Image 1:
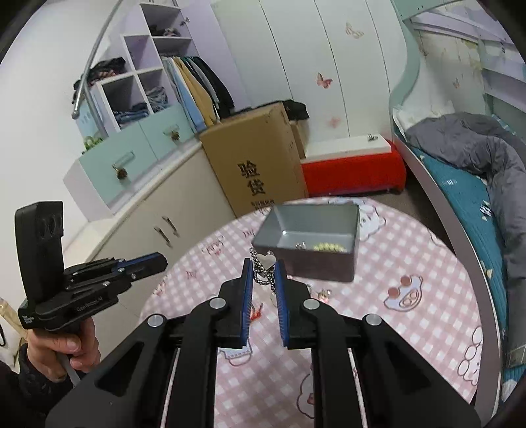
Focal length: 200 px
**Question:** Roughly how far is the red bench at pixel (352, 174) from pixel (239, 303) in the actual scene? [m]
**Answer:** 1.418 m

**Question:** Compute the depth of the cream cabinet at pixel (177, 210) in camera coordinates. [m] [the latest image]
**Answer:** 0.900 m

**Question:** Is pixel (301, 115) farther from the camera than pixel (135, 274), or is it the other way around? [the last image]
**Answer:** Pixel (301, 115)

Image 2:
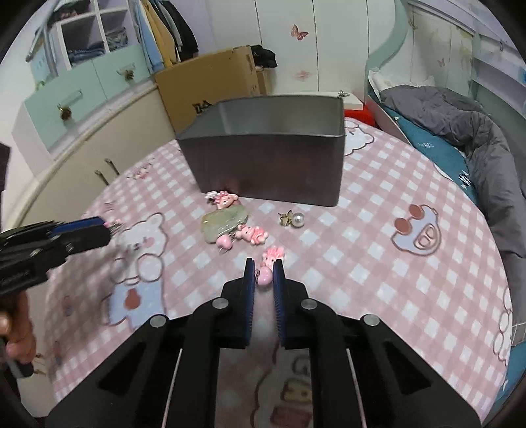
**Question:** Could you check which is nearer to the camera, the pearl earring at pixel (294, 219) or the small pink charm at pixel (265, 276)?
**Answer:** The small pink charm

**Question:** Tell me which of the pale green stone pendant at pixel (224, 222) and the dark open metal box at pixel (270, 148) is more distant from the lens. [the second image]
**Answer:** The pale green stone pendant

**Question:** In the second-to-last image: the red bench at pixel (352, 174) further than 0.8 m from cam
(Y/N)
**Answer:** Y

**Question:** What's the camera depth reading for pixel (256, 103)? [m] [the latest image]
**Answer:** 0.203 m

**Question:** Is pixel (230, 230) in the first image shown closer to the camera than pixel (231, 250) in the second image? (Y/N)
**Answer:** N

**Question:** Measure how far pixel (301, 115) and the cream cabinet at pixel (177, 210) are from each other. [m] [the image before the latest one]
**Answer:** 1.039 m

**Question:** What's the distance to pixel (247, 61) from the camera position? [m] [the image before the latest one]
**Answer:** 1.245 m

